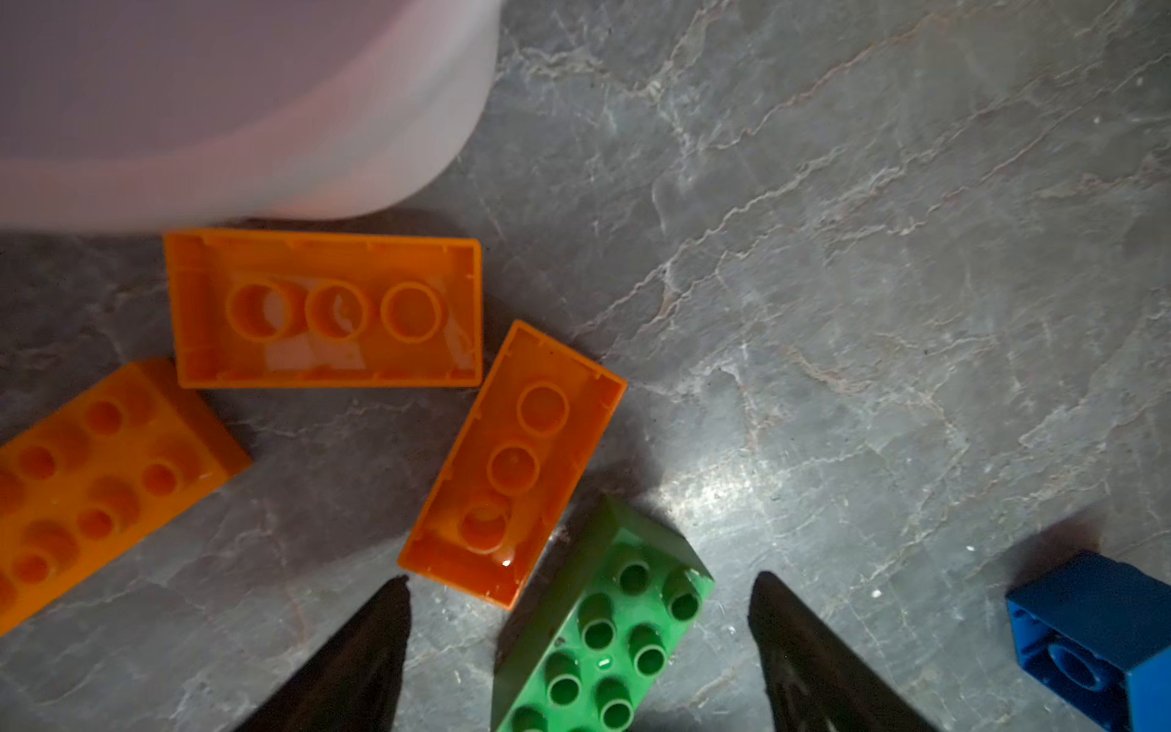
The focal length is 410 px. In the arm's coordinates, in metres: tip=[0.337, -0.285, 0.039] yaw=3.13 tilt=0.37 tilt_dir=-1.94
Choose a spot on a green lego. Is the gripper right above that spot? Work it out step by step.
Green lego: at (608, 621)
Spot straight below the gripper: (566, 546)
Offset right in the image ~ 0.009 m
Offset up in the image ~ -0.011 m
Image right, in the arm's axes = (cos(yaw), sin(yaw)) = (cos(3.13), sin(3.13)) = (-1.000, 0.012)
Image up, in the arm's axes = (-sin(yaw), cos(yaw)) = (-0.012, -1.000)
Move = offset right * image right + offset up * image up = 0.009 * (-1.000, 0.012) + (-0.011) * (-0.012, -1.000) = (-0.009, 0.011) m
Target = tip + move = (0.337, -0.285) + (-0.009, 0.011) = (0.328, -0.274) m
Length of the move = sqrt((-0.009)**2 + 0.011**2) = 0.014 m
Lined up (within 0.02 m)? 0.014 < 0.02, so yes
